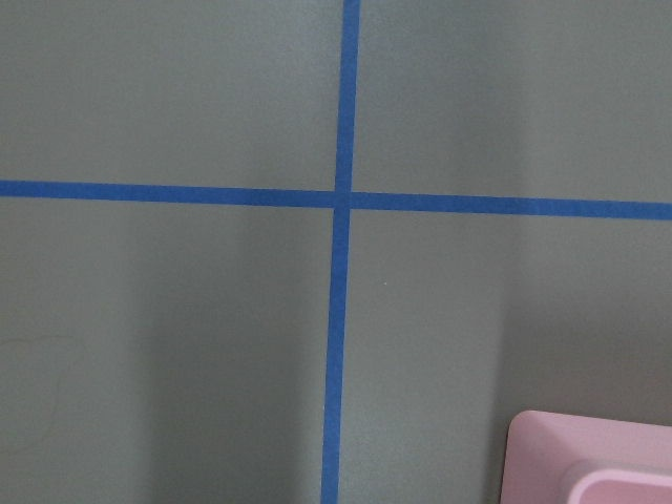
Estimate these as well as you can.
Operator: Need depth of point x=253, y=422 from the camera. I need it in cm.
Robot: 28.9 cm
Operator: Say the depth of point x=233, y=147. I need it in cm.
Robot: 29.0 cm
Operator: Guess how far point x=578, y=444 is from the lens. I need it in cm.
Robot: 21.3 cm
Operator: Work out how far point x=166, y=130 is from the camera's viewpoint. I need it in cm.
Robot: 29.1 cm
